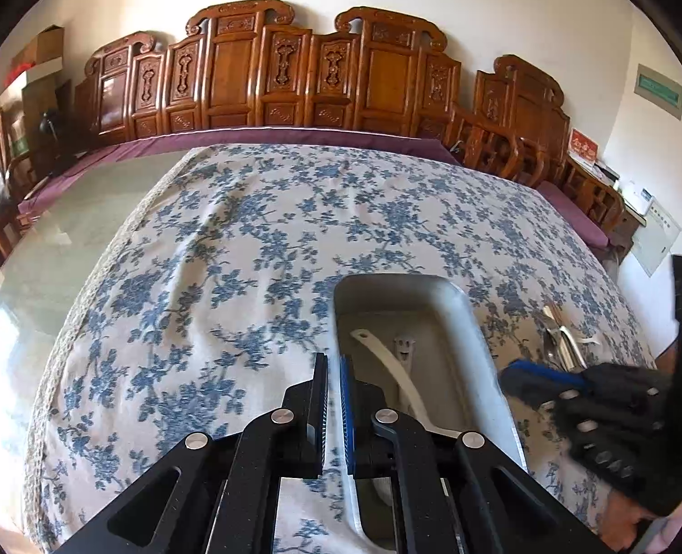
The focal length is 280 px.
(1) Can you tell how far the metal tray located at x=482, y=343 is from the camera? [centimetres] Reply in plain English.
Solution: Relative to the camera, the metal tray located at x=482, y=343 sits at a depth of 20.2 centimetres.
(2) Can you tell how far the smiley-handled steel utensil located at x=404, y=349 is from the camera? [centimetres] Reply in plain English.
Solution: Relative to the camera, the smiley-handled steel utensil located at x=404, y=349 sits at a depth of 24.7 centimetres.
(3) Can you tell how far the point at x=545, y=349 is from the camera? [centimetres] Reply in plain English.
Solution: Relative to the camera, the point at x=545, y=349 sits at a depth of 26.8 centimetres.
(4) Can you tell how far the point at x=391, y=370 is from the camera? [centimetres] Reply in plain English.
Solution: Relative to the camera, the point at x=391, y=370 sits at a depth of 20.7 centimetres.
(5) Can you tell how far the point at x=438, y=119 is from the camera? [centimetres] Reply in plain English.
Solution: Relative to the camera, the point at x=438, y=119 sits at a depth of 112.3 centimetres.
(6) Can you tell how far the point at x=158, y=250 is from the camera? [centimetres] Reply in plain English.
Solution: Relative to the camera, the point at x=158, y=250 sits at a depth of 30.4 centimetres.
